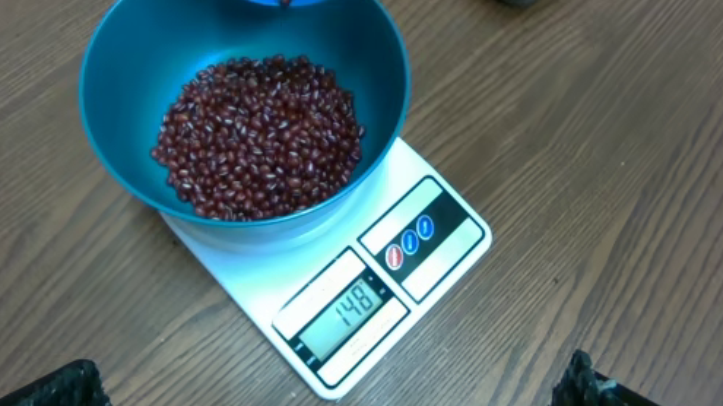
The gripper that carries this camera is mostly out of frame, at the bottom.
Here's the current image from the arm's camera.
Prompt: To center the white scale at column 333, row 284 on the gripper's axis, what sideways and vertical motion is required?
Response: 0.002 m to the left; 0.091 m down

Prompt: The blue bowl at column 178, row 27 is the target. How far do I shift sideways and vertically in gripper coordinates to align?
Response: 0.096 m to the left; 0.052 m up

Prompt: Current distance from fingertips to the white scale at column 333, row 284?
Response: 0.196 m

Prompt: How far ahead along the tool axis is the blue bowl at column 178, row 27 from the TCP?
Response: 0.237 m

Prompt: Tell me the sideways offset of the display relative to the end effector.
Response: 0.008 m to the right

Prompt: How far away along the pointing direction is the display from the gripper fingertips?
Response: 0.165 m

